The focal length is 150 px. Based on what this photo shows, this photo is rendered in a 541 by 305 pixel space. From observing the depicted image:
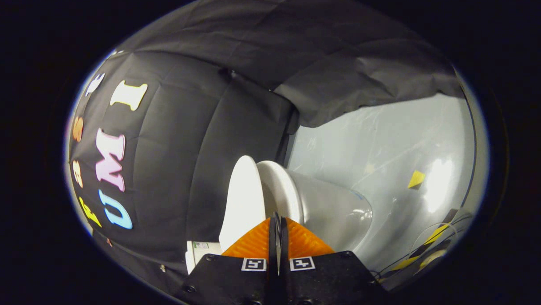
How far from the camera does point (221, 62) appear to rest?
58.9cm

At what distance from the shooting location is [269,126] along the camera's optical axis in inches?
33.01

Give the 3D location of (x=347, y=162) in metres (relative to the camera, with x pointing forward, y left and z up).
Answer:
(0.493, -0.288, -0.042)

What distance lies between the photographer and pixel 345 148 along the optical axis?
52.2 centimetres

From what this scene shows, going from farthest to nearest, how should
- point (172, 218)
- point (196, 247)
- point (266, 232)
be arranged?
point (172, 218) > point (196, 247) > point (266, 232)

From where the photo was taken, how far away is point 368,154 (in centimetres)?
41.7

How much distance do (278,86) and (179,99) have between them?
21.85 inches

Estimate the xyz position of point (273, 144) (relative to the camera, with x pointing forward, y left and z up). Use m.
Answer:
(0.871, -0.018, 0.054)

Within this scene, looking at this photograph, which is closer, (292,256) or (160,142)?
(292,256)

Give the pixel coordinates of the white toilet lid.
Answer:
(241,199)

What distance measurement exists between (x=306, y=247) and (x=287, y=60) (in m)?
0.729

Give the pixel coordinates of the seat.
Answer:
[279,190]

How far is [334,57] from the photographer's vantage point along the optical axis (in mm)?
425

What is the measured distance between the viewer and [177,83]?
549 mm

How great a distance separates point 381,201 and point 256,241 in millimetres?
408

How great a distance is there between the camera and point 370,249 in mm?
254

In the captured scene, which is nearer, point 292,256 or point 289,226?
point 292,256

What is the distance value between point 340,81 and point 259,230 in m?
0.678

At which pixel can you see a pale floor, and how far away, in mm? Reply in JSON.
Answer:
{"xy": [390, 141], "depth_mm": 350}

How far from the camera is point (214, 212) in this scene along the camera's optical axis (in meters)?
0.747
